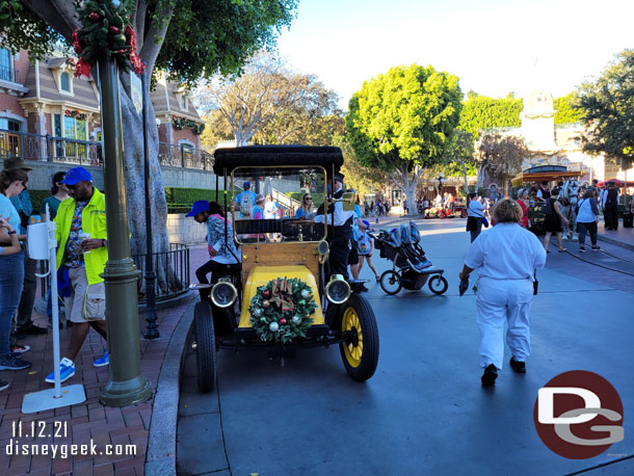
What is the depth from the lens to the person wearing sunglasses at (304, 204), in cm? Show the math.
Opposite edges: (308, 193), (298, 218)
Real size parallel to the image plane ≈ 34.0 cm
Size in the image = √((308 − 298)² + (218 − 193)²) = 27 px
Focal length ≈ 500 px
Distance = focal length × real size / size in the image = 500 × 34.0 / 27 = 629.6 cm
